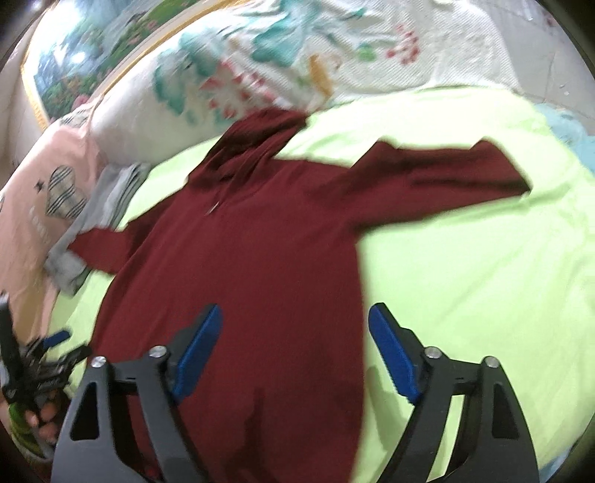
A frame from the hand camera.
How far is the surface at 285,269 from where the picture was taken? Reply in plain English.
The estimated depth of the surface at 285,269 from the camera is 25.9 cm.
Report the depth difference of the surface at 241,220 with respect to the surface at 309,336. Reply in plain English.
With the surface at 309,336 set to zero depth, the surface at 241,220 sits at 15.5 cm.
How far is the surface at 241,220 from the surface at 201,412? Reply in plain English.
Measured in 3D, the distance from the surface at 241,220 to the surface at 201,412 is 27.4 cm.
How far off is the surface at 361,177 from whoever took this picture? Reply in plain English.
The range from the camera to the surface at 361,177 is 29.1 cm.
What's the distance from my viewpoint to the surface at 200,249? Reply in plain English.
Relative to the camera, the surface at 200,249 sits at a depth of 33.8 cm.
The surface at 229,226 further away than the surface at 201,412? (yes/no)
Yes.
